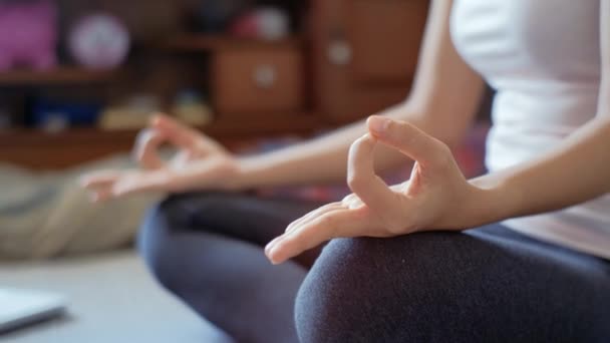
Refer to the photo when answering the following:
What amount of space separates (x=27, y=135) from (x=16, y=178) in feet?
0.76

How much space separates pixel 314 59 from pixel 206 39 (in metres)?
0.27

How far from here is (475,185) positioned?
2.16 feet

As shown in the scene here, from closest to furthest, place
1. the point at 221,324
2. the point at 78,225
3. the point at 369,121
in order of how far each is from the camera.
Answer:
the point at 369,121
the point at 221,324
the point at 78,225

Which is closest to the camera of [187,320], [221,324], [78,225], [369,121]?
[369,121]

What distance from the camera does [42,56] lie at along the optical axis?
2.11 metres

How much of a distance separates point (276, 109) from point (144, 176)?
1.18 meters

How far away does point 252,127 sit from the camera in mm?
2180

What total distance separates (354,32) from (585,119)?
1485 mm

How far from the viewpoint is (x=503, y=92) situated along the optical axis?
911 millimetres

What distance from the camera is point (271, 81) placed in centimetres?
223

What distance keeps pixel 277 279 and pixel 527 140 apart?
27 centimetres

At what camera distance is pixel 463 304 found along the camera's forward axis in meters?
0.63

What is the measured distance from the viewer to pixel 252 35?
2.23 metres

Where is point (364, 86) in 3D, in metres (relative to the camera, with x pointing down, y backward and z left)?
(-0.21, -2.26, -0.15)

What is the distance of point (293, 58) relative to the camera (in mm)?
2236

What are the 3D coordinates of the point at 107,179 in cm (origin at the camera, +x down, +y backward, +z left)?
(1, -110, 24)

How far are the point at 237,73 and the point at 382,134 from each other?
64.4 inches

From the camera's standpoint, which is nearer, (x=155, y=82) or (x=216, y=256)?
(x=216, y=256)

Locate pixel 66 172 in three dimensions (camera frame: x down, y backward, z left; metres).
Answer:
(0.00, -1.96, 0.51)

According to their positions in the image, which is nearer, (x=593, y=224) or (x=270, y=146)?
(x=593, y=224)

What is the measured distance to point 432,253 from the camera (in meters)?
0.63

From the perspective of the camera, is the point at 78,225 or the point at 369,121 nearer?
the point at 369,121
